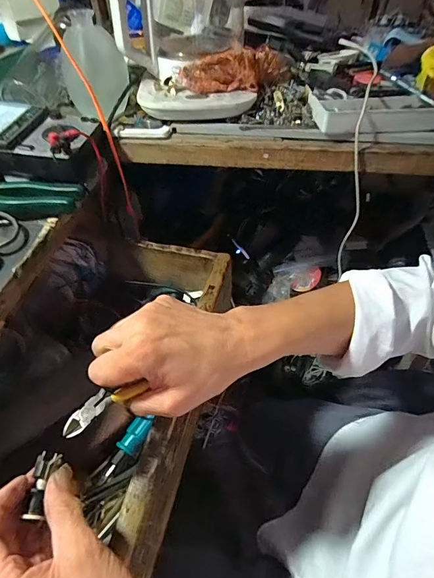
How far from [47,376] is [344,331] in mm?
355

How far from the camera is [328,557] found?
1.421ft

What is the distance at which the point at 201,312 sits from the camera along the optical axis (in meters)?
0.335

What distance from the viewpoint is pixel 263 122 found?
51.5 centimetres

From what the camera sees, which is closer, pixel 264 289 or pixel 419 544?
pixel 419 544

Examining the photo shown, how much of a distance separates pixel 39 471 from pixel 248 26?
692 millimetres

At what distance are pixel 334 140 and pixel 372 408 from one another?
0.413 m

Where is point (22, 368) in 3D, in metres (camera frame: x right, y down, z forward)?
(-0.243, 0.099, 0.467)

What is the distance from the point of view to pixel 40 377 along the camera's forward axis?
18.24 inches

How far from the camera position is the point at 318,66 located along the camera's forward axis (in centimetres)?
55.8

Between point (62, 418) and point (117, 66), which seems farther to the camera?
point (117, 66)

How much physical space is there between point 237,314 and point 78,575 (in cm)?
21.0

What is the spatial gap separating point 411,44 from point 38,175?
1.840 feet

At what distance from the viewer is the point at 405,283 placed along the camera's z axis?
0.365 m

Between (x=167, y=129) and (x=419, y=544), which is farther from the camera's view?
(x=167, y=129)

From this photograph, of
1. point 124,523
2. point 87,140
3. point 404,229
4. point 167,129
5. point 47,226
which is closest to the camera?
point 124,523

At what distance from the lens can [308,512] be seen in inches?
19.18

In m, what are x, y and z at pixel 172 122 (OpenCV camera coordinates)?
(-0.063, -0.232, 0.524)

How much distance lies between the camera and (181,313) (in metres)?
0.322

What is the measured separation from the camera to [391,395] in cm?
62.0

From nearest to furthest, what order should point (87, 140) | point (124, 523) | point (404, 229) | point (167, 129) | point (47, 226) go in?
point (124, 523) < point (47, 226) < point (87, 140) < point (167, 129) < point (404, 229)

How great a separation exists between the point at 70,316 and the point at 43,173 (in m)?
0.193

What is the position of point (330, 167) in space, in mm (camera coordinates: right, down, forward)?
(148, -160, 496)
